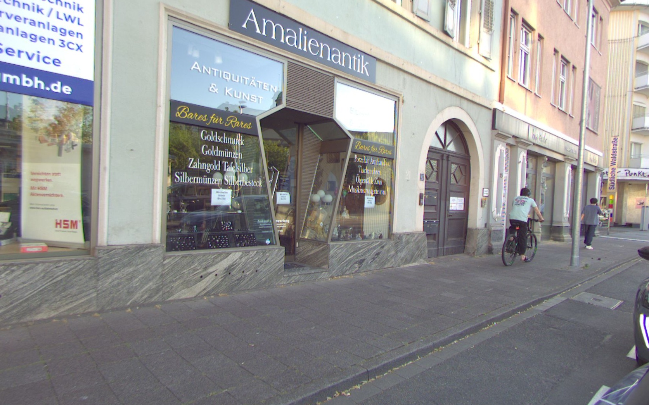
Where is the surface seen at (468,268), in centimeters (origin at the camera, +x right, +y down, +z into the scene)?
(292, 130, 800)

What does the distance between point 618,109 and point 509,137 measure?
27.8 meters

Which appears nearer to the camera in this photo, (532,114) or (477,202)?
(477,202)

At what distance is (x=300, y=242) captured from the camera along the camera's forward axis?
6961 mm

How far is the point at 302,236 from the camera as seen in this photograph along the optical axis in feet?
23.0

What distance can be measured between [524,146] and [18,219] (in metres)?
12.7

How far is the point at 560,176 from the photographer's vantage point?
1560 centimetres

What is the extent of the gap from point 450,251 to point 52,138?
8.59m

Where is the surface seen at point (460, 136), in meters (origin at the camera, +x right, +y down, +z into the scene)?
(3.55, -1.66, 10.32)

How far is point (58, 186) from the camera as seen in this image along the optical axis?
13.2ft

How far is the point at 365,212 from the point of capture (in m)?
8.31

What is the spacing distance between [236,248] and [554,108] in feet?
43.9

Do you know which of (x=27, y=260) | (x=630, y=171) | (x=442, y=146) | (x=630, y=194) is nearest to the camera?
(x=27, y=260)

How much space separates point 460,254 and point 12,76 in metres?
9.22

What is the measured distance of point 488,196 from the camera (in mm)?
10511

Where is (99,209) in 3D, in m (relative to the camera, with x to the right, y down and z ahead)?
(-2.40, 0.07, 3.98)

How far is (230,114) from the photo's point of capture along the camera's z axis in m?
5.01

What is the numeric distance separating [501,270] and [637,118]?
3269 centimetres

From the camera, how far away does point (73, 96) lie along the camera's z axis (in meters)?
3.80

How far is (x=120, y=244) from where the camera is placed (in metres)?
4.09

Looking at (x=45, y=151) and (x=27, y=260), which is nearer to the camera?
(x=27, y=260)

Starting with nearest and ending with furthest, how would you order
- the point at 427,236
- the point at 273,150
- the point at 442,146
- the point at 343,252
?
the point at 343,252 < the point at 427,236 < the point at 442,146 < the point at 273,150

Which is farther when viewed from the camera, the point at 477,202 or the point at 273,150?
the point at 273,150
